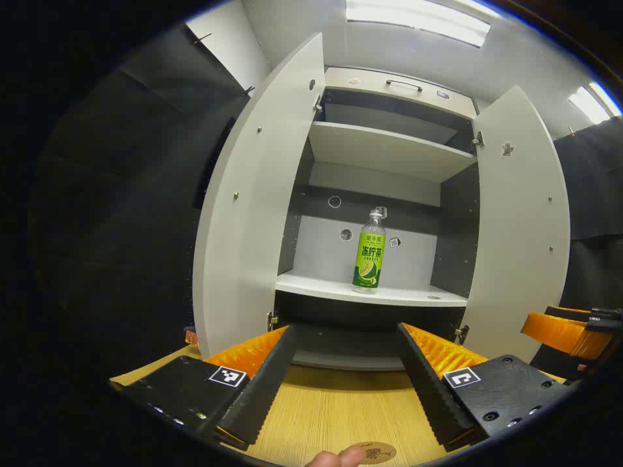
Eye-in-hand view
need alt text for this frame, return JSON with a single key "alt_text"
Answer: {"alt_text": "Fisheye view from a gripper with black and orange jaws facing an open white cabinet, with a green-labelled bottle standing on a shelf."}
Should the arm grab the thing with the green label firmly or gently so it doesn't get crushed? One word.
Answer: Gently
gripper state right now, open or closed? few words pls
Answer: Open, jaws spread apart
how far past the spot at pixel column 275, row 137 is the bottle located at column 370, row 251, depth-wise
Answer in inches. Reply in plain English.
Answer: The depth of the bottle located at column 370, row 251 exceeds that of the spot at pixel column 275, row 137 by 6.2 in.
